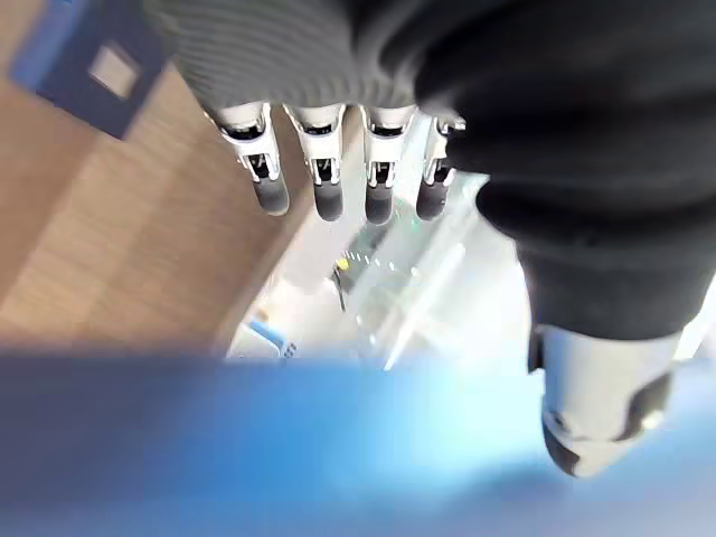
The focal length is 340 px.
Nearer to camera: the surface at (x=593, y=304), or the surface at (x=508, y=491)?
surface at (x=593, y=304)
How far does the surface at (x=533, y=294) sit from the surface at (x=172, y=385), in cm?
11.3
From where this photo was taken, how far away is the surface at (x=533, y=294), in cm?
6.3
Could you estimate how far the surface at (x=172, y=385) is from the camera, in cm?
11.4
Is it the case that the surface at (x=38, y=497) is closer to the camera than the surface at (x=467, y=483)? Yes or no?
yes
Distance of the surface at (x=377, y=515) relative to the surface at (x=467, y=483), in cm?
3.2
